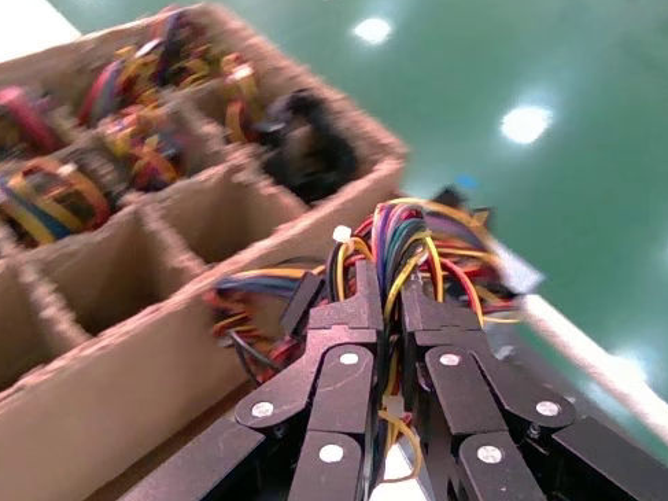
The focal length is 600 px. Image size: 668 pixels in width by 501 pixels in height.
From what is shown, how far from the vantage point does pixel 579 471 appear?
8.8cm

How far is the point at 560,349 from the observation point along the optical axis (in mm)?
552

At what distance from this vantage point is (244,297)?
385 millimetres

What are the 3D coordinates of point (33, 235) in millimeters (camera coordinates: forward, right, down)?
(402, -200, -10)

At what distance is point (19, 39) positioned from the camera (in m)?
0.87

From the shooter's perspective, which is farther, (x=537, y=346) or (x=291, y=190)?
(x=537, y=346)

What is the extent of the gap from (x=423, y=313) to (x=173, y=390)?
12.85 inches

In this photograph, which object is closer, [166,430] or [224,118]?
[166,430]

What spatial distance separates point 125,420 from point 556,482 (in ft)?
1.18

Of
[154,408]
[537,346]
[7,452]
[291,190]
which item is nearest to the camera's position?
[7,452]

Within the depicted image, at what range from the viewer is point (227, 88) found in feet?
1.82

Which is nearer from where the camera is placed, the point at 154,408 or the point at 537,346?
the point at 154,408

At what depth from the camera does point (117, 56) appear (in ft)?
1.72

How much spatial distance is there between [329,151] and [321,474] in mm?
464

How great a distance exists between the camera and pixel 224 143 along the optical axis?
1.663 feet

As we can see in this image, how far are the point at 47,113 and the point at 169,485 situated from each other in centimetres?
43.9

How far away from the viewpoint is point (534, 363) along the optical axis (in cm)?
58.3

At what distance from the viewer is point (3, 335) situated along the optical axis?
0.41m

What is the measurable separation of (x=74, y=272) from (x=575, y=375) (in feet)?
1.47

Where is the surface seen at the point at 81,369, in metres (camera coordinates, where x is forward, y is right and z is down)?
(0.338, -0.142, 0.068)

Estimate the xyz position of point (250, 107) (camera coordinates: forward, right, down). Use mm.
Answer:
(506, -69, -119)

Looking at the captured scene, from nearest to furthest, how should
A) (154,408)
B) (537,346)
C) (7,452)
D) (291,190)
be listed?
(7,452) < (154,408) < (291,190) < (537,346)

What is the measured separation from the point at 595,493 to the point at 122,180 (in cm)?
43.6
